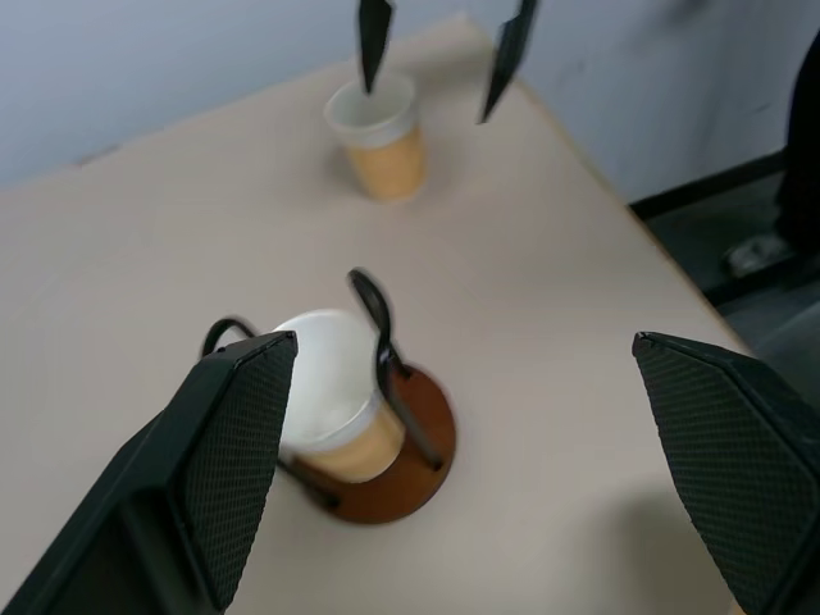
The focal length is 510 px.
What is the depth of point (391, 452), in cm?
28.3
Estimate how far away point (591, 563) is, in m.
0.255
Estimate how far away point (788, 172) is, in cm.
91.3
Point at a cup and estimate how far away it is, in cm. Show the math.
Position in the image: (377, 128)
Edge pixels: (342, 143), (420, 133)
Size in pixels = sqrt((420 - 342)^2 + (143 - 133)^2) = 79 px
True size ≈ 6.0 cm
Depth = focal length * true size / size in pixels = 510 * 6.0 / 79 = 38.7 cm
